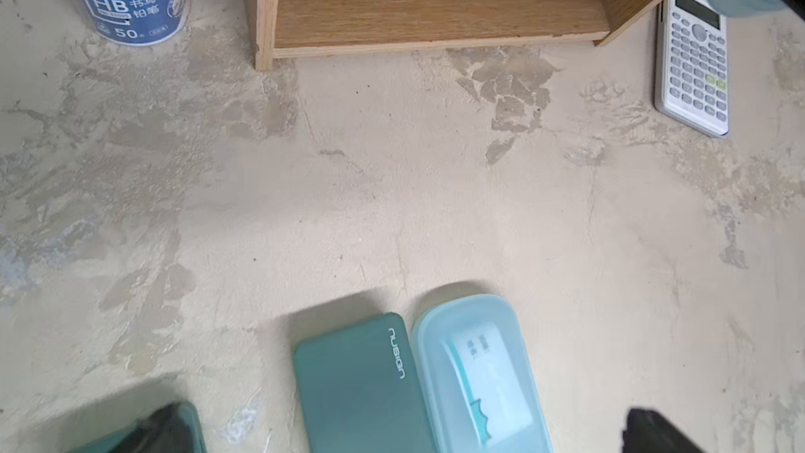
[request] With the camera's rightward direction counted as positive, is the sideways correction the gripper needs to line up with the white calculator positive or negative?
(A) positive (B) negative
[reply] (A)
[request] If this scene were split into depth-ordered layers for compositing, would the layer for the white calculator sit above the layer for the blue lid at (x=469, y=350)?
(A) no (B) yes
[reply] (A)
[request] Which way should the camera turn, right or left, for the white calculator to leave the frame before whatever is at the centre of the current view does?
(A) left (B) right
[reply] (A)
